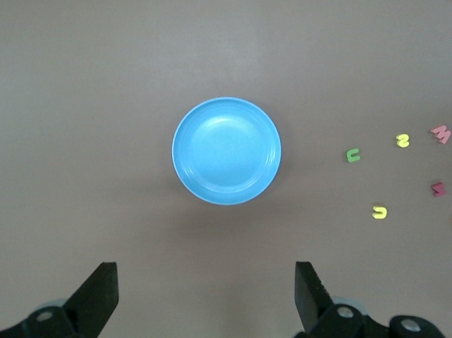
Question: Along the approach direction, how far must the gripper still advance to reach the blue plate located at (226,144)? Give it in cm. Tell me briefly.
Answer: Around 40.6 cm to go.

Question: For the fingers to point straight at the blue plate, how much horizontal and vertical travel is needed? Give it in cm. Tell me briefly.
Answer: Shift it 1.0 cm to the right and 4.7 cm up.

